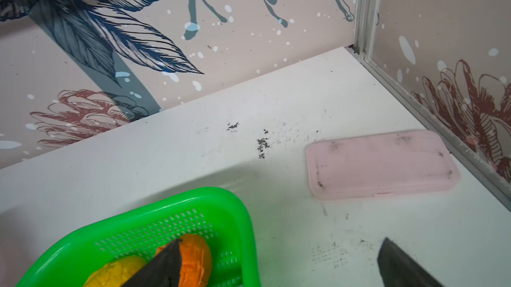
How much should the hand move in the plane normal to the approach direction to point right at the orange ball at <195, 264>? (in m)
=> 0.097 metres to the left; 0.138 metres down
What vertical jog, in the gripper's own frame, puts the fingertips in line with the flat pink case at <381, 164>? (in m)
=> 0.079 metres down
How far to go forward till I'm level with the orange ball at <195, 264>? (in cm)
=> approx. 8.2 centimetres
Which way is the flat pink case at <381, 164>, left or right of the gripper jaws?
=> right
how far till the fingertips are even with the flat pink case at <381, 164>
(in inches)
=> approx. 7.2 inches
